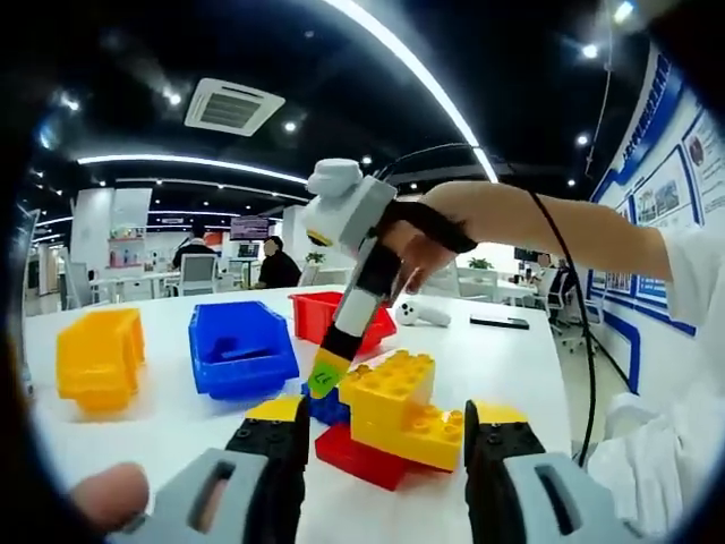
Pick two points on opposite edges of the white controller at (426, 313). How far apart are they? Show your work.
Actual span ≈ 12.2 cm
Endpoints: (395, 312), (446, 314)
Span in pixels = √((446 − 395)² + (314 − 312)²) = 51 px
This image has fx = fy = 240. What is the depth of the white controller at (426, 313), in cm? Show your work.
Depth = focal length × actual span ÷ span in pixels = 240 × 12.2 ÷ 51 = 57.4 cm
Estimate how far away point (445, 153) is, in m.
3.22
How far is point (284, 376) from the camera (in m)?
0.22
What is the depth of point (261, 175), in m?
3.88
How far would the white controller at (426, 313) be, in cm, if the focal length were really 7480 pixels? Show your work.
Depth = focal length × actual span ÷ span in pixels = 7480 × 12.2 ÷ 51 = 1789.3 cm
